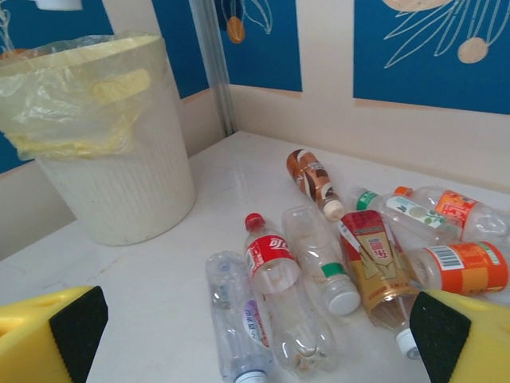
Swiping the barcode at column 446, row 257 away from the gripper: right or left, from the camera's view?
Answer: Right
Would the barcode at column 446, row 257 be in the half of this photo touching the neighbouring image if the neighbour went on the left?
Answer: No
